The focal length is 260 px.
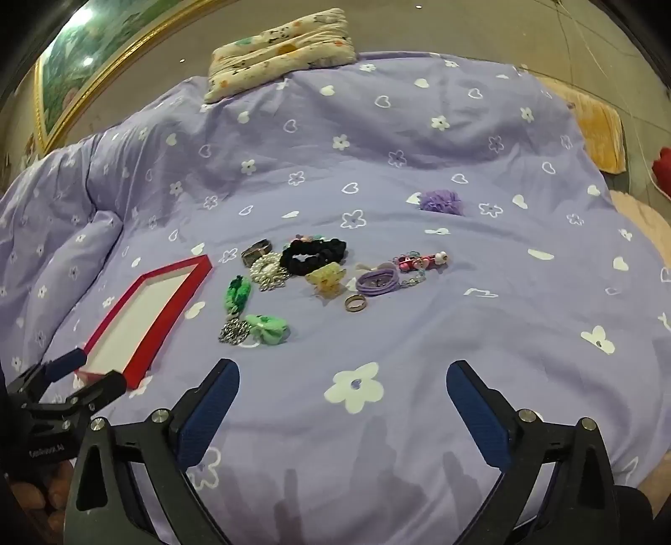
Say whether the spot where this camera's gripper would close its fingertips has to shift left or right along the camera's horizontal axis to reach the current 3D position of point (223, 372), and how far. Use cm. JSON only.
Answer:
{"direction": "left", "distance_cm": 4.9}

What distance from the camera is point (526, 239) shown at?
28.8cm

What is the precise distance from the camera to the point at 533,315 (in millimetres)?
190

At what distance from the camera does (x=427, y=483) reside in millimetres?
119

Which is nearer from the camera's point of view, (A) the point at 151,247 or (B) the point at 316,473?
(B) the point at 316,473

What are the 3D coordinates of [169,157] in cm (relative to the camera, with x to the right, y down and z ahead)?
(-49.9, -37.9, 55.7)

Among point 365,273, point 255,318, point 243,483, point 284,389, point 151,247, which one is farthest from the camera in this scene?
point 151,247

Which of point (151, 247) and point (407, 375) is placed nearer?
point (407, 375)

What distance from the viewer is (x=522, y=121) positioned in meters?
0.408

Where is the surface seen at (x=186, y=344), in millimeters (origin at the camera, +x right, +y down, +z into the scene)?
(-193, 71, 277)

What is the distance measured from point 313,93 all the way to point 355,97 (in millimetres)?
112

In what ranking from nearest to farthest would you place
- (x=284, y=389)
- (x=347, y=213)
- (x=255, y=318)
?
(x=284, y=389) < (x=255, y=318) < (x=347, y=213)

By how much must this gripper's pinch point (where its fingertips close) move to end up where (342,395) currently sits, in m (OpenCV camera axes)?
(0.000, 0.042, 0.049)

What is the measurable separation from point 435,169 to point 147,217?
0.839 m

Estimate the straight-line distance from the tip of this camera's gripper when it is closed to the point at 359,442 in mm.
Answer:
70

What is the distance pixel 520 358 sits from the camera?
16.7 centimetres

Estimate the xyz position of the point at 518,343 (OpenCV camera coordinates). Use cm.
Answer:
(14.9, 4.7, 17.6)

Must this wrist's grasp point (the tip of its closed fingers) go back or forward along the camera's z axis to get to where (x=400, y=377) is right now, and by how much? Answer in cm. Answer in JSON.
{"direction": "forward", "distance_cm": 5.0}

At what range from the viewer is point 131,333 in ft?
1.091

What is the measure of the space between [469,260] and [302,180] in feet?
1.454

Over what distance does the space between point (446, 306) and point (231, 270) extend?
341mm

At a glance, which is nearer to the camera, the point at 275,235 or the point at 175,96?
the point at 275,235

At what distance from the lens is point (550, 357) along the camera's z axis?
0.154 m

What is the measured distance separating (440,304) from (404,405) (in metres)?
0.113

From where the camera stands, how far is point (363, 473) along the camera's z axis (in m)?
0.134

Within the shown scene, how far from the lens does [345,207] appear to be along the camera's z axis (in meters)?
0.476

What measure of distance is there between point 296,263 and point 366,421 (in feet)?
0.757
